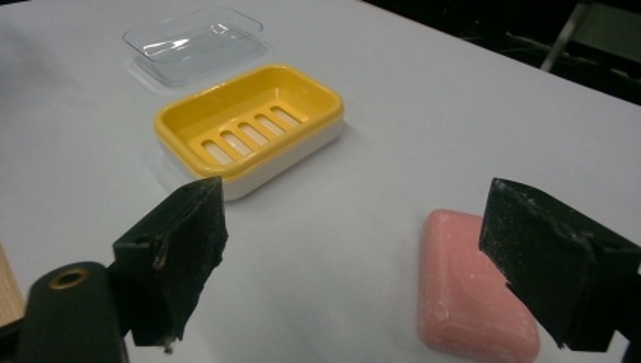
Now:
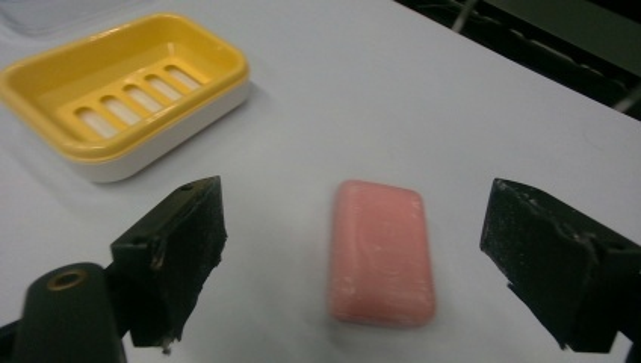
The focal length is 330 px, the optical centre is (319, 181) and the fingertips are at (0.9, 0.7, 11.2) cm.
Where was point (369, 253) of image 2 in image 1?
[462, 280]
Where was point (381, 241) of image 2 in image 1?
[475, 269]
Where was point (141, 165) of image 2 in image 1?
[250, 188]
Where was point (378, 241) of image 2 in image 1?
[472, 269]
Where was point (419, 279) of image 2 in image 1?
[518, 311]
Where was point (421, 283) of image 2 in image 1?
[520, 316]
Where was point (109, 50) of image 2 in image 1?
[229, 95]
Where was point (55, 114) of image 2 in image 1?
[188, 144]
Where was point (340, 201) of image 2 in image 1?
[431, 229]
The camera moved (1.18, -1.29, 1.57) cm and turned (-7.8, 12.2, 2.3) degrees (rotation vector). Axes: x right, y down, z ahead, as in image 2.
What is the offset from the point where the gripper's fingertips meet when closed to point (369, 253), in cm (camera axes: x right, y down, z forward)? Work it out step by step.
In image 1: (462, 280)
Lens distortion: small
Without the rotation = (462, 280) rotated by (7.8, -12.2, -2.3) degrees = (384, 224)
Parallax in y = 224 - 253 = -29 px
Pixels from centre = 224 - 181 = 43 px
Depth = (focal length · move down - pixels from centre · move ahead) / parallax = (330 · (-1.29) - 43 · 1.57) / (-29) = (-425.7 - 67.51) / (-29) = -493.21 / (-29) = 17.0 cm
Right of the camera = (x - centre x) · depth / focal length = (369 - 319) · 17.0 / 330 = 2.6 cm
Down from the camera = (y - centre y) · depth / focal length = (253 - 181) · 17.0 / 330 = 3.7 cm
From the fingertips = (right, down, depth) - fingertips = (2.6, 3.7, 17.0) - (0.9, 0.7, 11.2) = (1.7, 3.0, 5.8) cm
Would the fingertips close on that exact spot? no
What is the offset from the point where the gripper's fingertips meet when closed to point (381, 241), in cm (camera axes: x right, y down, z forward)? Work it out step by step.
In image 1: (475, 269)
Lens distortion: small
Without the rotation = (475, 269) rotated by (7.8, -12.2, -2.3) degrees = (395, 213)
Parallax in y = 213 - 241 = -28 px
Pixels from centre = 213 - 181 = 32 px
Depth = (focal length · move down - pixels from centre · move ahead) / parallax = (330 · (-1.29) - 32 · 1.57) / (-28) = (-425.7 - 50.24) / (-28) = -475.94 / (-28) = 17.0 cm
Right of the camera = (x - centre x) · depth / focal length = (381 - 319) · 17.0 / 330 = 3.2 cm
Down from the camera = (y - centre y) · depth / focal length = (241 - 181) · 17.0 / 330 = 3.1 cm
From the fingertips = (right, down, depth) - fingertips = (3.2, 3.1, 17.0) - (0.9, 0.7, 11.2) = (2.3, 2.4, 5.8) cm
Would the fingertips close on that exact spot? no
